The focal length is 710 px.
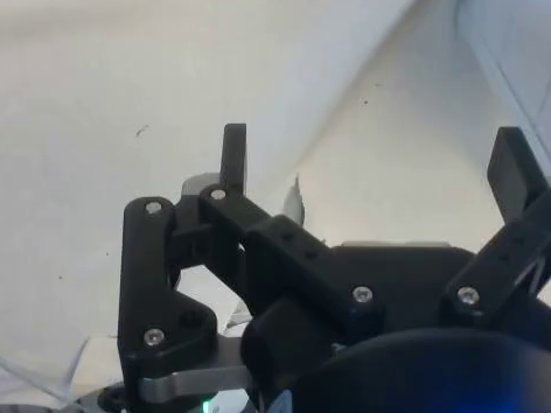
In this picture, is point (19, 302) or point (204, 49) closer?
point (204, 49)

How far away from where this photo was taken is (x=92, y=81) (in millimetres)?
595

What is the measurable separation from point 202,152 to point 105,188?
101mm

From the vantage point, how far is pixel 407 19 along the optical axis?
57.2 cm

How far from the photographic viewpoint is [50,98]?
0.602 metres

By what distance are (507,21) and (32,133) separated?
39.7cm

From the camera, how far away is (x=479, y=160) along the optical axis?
686 mm

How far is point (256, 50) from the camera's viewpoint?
0.588 meters

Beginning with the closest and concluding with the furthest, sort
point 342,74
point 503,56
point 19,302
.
point 503,56
point 342,74
point 19,302

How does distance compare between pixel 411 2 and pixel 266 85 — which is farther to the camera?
pixel 266 85

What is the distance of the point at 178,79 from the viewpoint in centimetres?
60.2

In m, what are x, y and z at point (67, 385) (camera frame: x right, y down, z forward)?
(-0.261, 0.225, 0.884)

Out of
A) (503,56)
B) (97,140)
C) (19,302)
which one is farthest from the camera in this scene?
(19,302)

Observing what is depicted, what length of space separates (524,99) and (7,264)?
52.6cm

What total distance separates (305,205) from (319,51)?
0.170 m

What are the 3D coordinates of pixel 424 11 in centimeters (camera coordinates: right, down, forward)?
(11.8, -15.5, 57.5)

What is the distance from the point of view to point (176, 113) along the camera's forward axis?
2.046 feet

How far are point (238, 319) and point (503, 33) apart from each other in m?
0.440

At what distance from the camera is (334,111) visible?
2.009ft

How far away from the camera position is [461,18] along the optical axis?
0.575 metres

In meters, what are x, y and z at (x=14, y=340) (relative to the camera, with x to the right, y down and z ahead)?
(-0.299, 0.154, 0.813)

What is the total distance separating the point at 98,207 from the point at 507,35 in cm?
40.1

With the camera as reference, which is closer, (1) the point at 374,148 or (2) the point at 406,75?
(2) the point at 406,75
